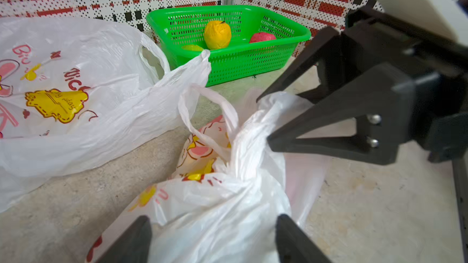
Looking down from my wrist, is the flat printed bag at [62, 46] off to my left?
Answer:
yes
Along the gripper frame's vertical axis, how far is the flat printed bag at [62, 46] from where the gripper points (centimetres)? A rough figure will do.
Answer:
6 cm up
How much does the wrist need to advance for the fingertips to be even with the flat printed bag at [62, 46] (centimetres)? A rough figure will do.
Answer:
27 cm
